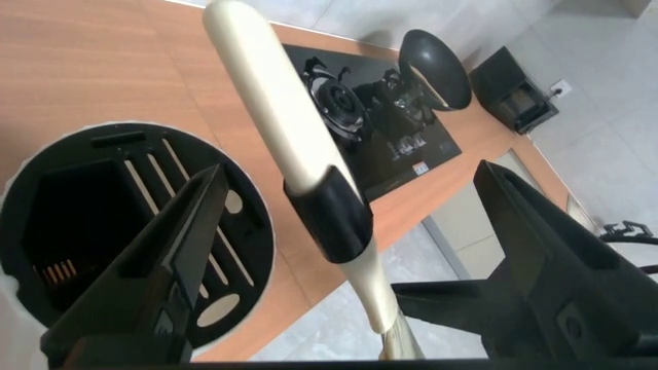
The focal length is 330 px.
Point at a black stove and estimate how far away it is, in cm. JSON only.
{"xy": [350, 103], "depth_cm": 74.9}
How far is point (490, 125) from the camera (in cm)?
183.4
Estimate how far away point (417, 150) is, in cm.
100.2
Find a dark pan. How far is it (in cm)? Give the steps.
Position in the image: (437, 67)
Edges: (404, 38), (466, 106)
Apparent span = sqrt((466 - 404)^2 + (106 - 38)^2) = 92 px
Real span: about 31.3 cm
Distance = focal length * real span / apparent span = 330 * 31.3 / 92 = 112.3 cm
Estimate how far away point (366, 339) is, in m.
1.74
